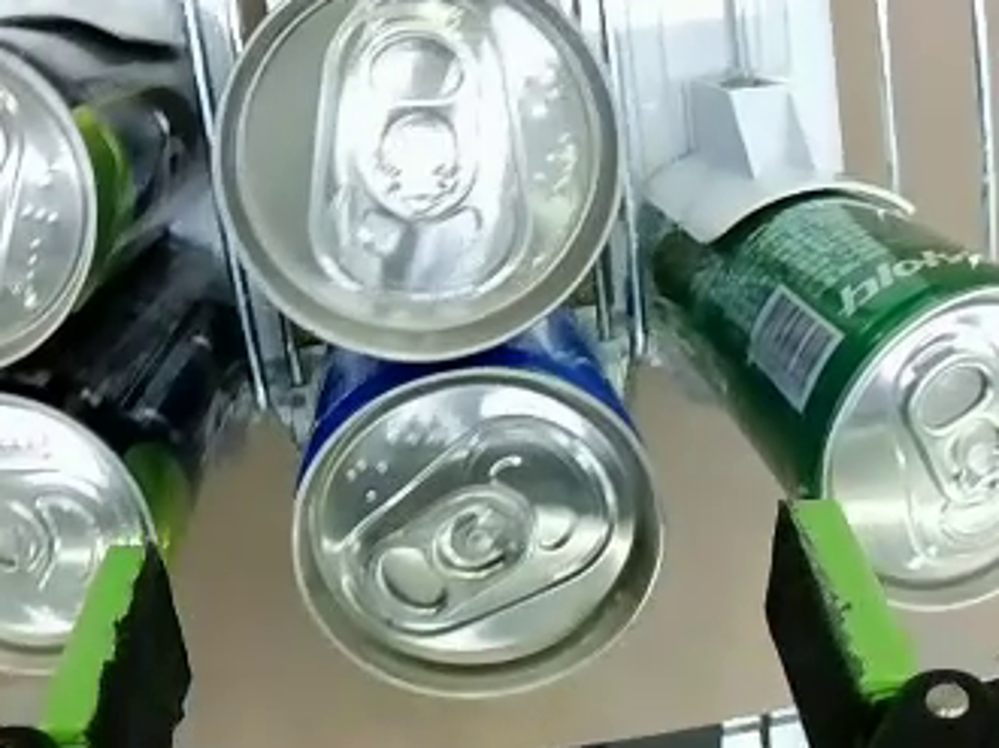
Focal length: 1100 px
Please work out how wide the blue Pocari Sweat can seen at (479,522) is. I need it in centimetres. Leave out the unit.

5.0

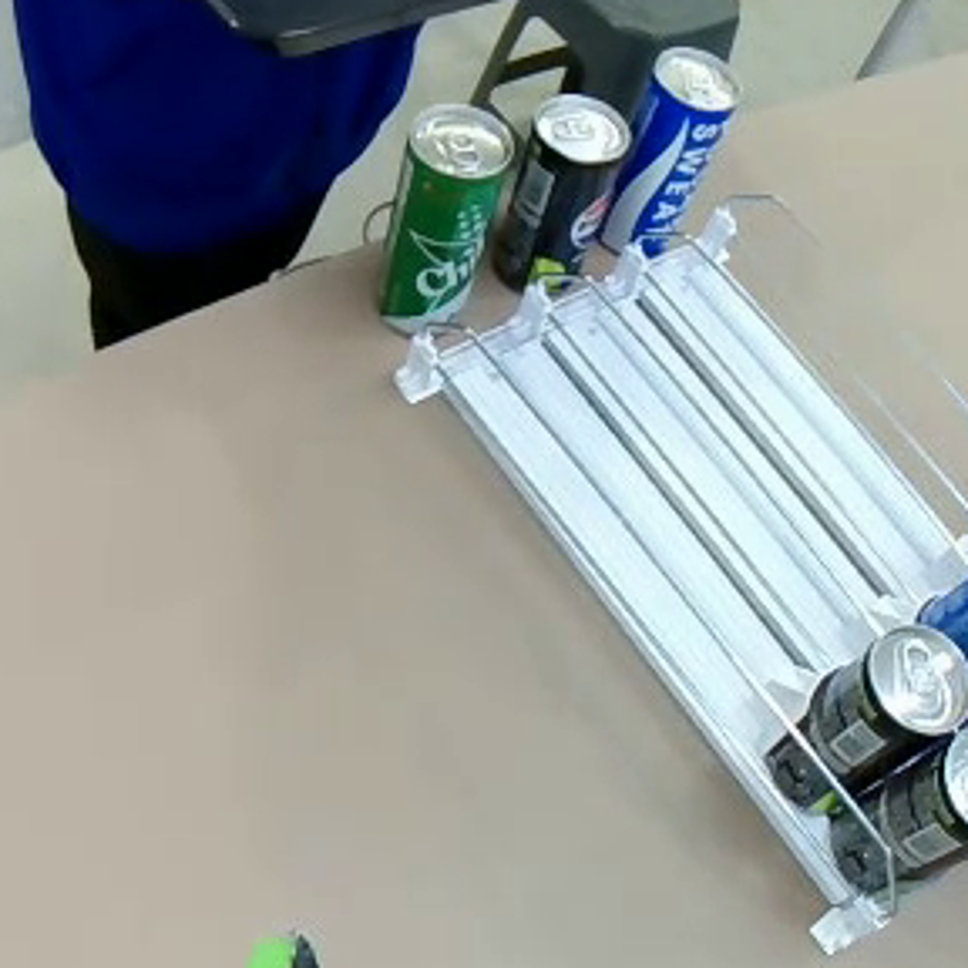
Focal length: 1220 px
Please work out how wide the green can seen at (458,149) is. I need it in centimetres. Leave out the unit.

5.0

